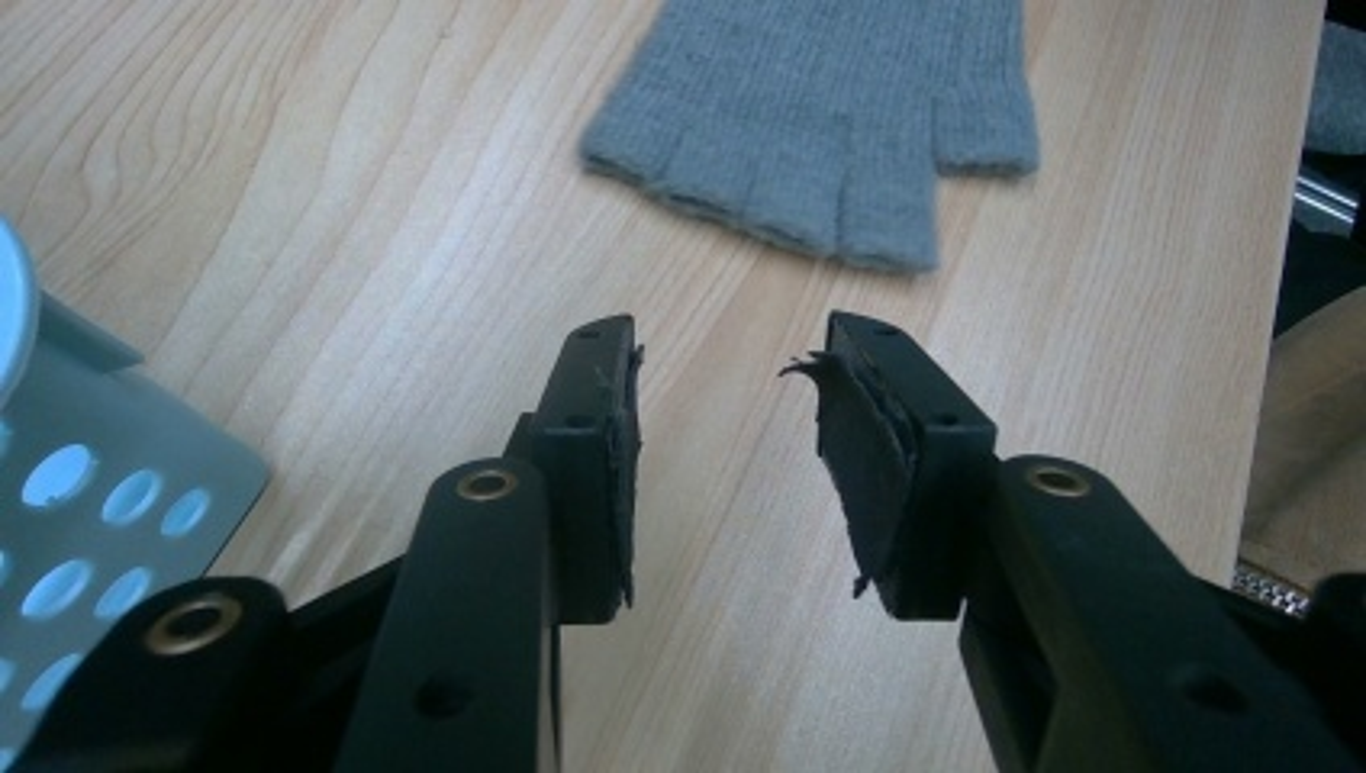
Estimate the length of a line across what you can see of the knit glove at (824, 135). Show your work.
Actual span ≈ 12.7 cm
Edge pixels: (584, 135), (1035, 135)
Span in the image = 1035 - 584 = 451 px
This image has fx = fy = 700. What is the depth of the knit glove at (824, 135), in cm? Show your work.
Distance from the camera = focal length · actual span / span in the image = 700 · 12.7 / 451 = 19.7 cm
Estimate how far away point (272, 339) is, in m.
0.156
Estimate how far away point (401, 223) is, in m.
0.169
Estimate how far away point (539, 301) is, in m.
0.165
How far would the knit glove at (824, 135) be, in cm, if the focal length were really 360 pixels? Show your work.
Distance from the camera = focal length · actual span / span in the image = 360 · 12.7 / 451 = 10.1 cm
